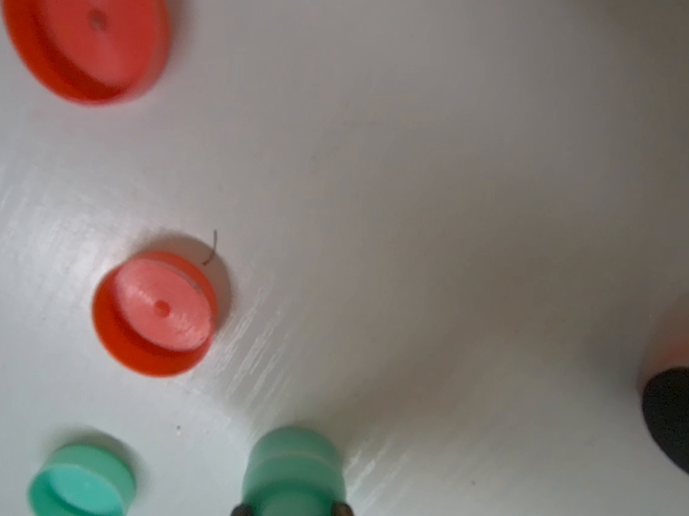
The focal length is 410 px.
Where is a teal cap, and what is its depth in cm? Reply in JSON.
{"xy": [83, 489], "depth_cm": 11.3}
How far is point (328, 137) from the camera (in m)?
0.080
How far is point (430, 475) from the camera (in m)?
0.111
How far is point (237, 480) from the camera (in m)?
0.112
